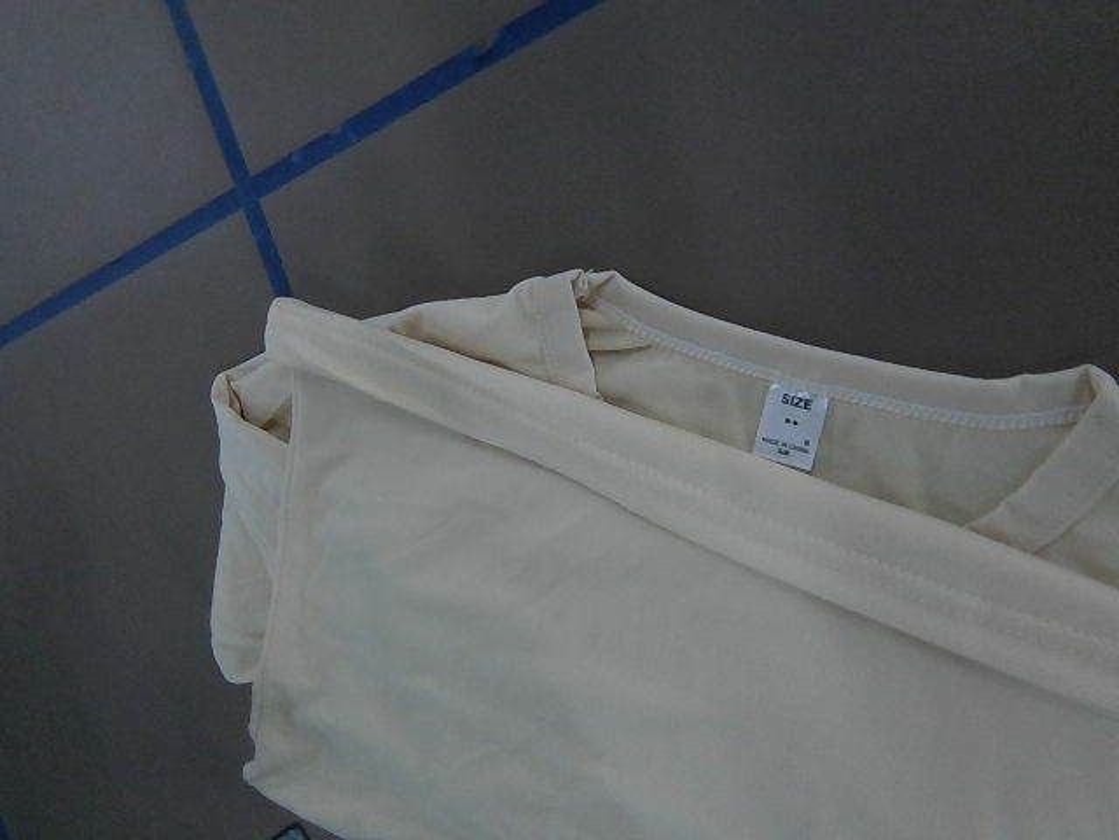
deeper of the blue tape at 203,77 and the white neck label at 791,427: The blue tape
